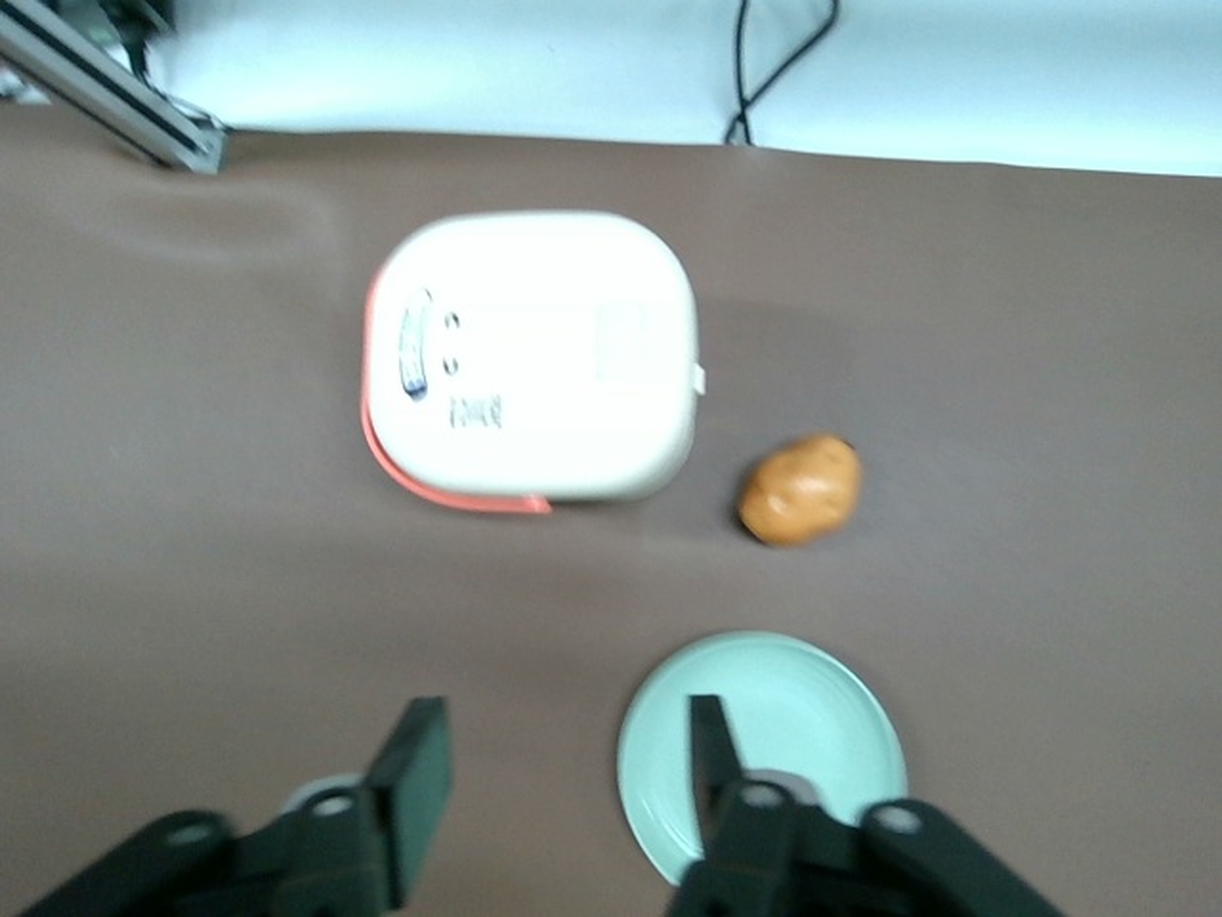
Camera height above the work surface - 0.578 m
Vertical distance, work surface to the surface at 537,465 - 0.180 m
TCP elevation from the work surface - 0.422 m
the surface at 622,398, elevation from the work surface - 0.188 m
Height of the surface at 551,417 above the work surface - 0.189 m
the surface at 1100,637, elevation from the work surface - 0.000 m
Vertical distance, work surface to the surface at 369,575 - 0.000 m
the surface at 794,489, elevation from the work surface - 0.049 m
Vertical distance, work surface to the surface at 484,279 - 0.191 m
